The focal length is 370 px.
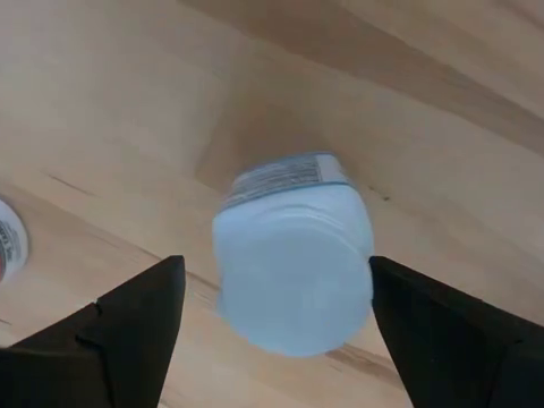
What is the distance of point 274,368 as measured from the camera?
20.5cm

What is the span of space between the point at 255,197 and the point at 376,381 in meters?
0.154

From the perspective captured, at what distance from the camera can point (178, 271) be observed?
0.316 ft

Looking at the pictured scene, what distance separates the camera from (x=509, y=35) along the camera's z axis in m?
0.151

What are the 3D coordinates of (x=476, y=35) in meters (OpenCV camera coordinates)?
(0.080, -0.066, 0.151)

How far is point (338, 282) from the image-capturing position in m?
0.093

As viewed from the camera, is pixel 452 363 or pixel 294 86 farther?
pixel 294 86

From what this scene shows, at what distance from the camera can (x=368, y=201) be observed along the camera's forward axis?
6.82 inches

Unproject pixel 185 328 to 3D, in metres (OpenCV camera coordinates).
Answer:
(-0.048, 0.068, 0.199)

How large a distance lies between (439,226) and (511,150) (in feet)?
0.142

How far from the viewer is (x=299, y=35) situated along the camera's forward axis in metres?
0.152

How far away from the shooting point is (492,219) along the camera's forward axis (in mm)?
174

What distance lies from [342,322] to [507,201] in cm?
11.9

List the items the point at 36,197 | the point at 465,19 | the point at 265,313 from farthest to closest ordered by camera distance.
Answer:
1. the point at 36,197
2. the point at 465,19
3. the point at 265,313

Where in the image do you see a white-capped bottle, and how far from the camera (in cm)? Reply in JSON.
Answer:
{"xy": [296, 263], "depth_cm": 9.2}

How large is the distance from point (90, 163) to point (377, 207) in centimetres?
13.8

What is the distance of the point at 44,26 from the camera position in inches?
6.01

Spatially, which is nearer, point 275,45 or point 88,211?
point 275,45
